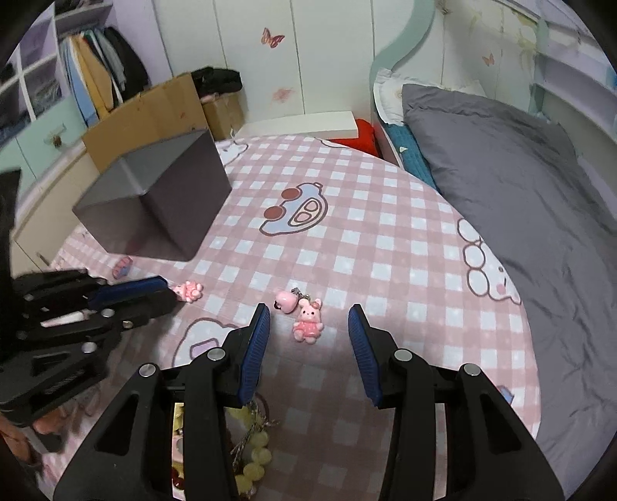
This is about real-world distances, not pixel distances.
**Question:** The spot at [274, 431] and the spot at [351, 53]: distance?
**Answer:** 138.8 cm

**Question:** For this image, determine the depth of the spot at [351, 53].
**Answer:** 89.7 cm

**Question:** Compute the depth of the spot at [437, 321] in camera coordinates.
**Answer:** 11.6 cm

**Question:** Find the distance between the spot at [330, 383] and the camera.
**Answer:** 10.4 cm

**Question:** Need depth of the spot at [194, 253] from the camera.
**Answer:** 17.0 cm

